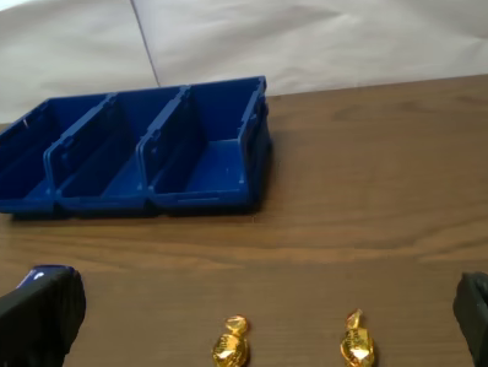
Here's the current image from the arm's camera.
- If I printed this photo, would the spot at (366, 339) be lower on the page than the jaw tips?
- Yes.
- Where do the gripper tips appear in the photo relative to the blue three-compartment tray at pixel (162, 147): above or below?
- In the photo, the gripper tips are below the blue three-compartment tray at pixel (162, 147).
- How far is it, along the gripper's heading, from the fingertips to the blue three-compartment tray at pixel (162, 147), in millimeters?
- 278 mm or so.
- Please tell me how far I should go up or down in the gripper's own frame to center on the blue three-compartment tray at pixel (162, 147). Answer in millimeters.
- It's 114 mm down.
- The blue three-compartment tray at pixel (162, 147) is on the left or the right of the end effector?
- Looks like left.
